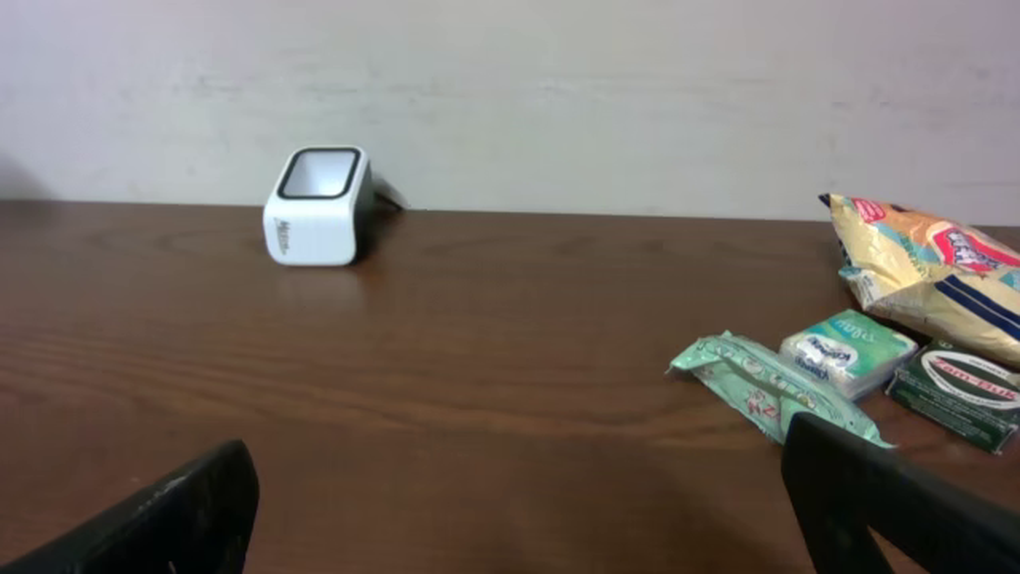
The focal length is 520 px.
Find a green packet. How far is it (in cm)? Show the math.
Location: (762, 385)
Opposite edges: (765, 432), (801, 370)
Size in the image = √((801 − 765)² + (432 − 370)²) = 72 px
True size ≈ 4.3 cm
Distance from the camera = focal length × true size / size in the image = 520 × 4.3 / 72 = 31.1 cm
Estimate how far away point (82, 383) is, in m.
0.366
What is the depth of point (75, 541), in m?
0.062
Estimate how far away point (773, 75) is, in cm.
50.4
